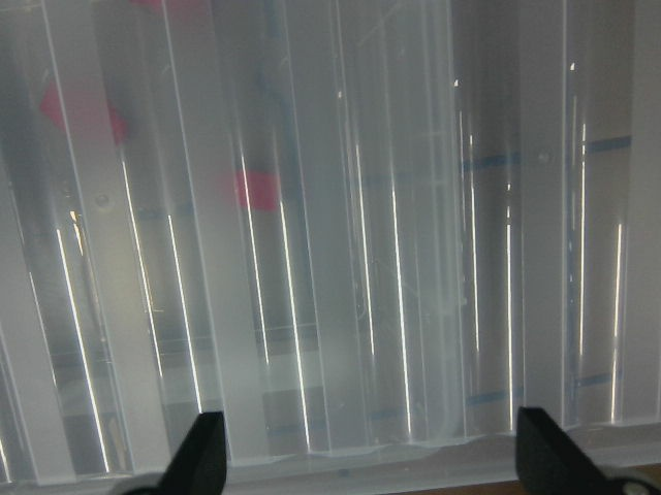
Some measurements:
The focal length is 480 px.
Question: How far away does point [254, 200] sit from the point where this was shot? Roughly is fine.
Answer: Approx. 0.43m

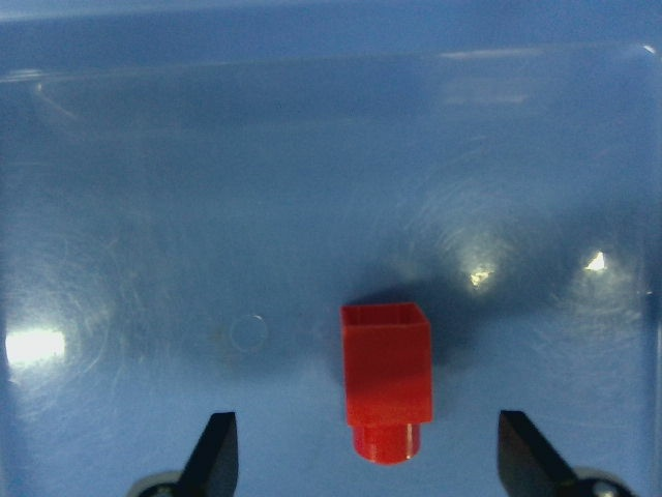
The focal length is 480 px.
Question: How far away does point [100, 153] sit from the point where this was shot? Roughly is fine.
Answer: Approx. 0.19m

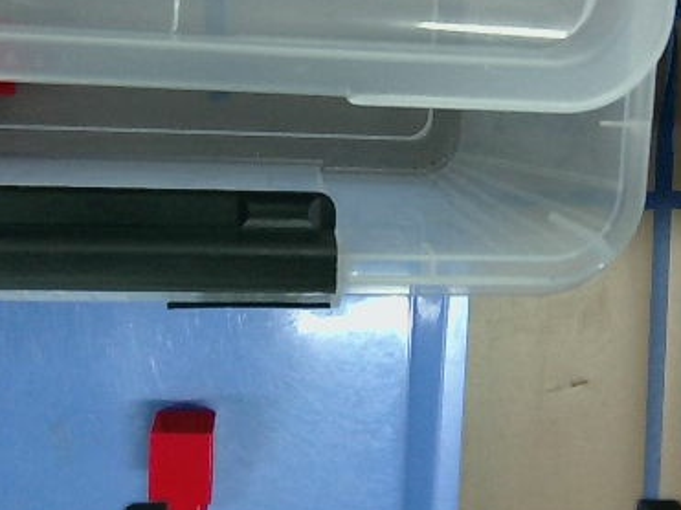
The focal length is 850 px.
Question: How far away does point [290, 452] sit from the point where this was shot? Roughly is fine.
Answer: Approx. 0.46m

